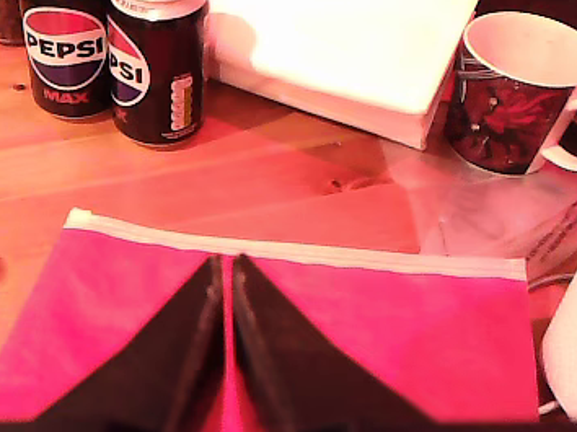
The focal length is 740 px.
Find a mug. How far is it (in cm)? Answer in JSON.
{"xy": [514, 83], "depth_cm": 43.1}
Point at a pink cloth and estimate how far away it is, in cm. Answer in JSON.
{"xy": [445, 338], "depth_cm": 37.1}
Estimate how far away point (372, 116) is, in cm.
47.1
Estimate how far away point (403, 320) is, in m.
0.379
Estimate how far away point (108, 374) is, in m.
0.091
